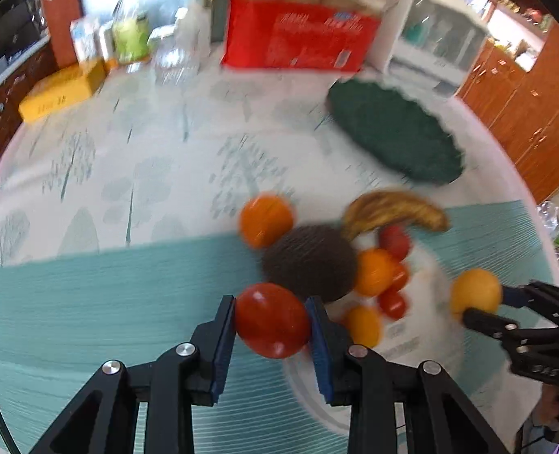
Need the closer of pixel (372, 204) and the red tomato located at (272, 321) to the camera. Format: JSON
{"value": "red tomato located at (272, 321)"}

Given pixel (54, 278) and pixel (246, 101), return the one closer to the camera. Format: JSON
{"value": "pixel (54, 278)"}

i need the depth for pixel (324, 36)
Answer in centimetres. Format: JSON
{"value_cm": 34.2}

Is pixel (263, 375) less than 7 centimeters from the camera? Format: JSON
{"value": false}

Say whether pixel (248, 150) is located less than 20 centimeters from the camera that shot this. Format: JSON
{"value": false}

